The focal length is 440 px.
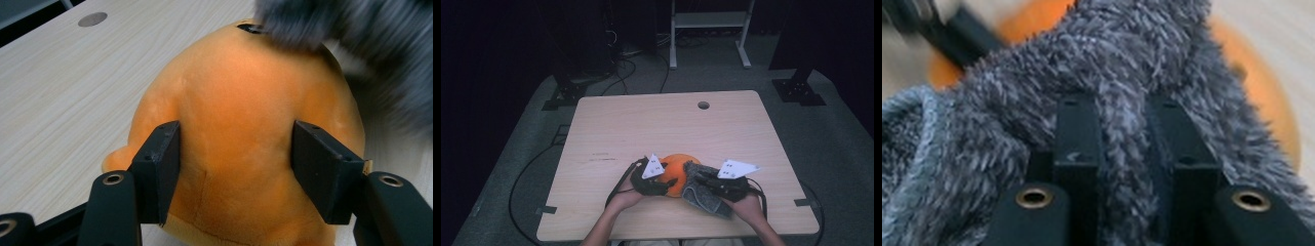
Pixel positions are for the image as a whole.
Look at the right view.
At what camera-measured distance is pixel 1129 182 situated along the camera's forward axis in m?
0.084

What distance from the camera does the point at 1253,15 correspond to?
340 millimetres

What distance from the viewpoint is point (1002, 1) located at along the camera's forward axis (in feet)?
1.086

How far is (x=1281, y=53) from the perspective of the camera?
308 mm

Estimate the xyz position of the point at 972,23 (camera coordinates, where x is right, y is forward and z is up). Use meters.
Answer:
(-0.045, 0.154, 0.036)

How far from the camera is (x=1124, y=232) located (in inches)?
3.20

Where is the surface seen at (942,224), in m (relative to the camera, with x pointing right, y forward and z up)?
(-0.029, 0.082, -0.019)

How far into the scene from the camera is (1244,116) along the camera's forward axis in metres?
0.103

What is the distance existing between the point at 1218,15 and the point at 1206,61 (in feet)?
0.829

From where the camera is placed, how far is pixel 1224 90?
10.3cm

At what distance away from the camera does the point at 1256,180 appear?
9.7 centimetres

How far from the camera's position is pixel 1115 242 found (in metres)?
0.081

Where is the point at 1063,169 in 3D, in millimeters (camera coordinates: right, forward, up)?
(-6, 72, -8)
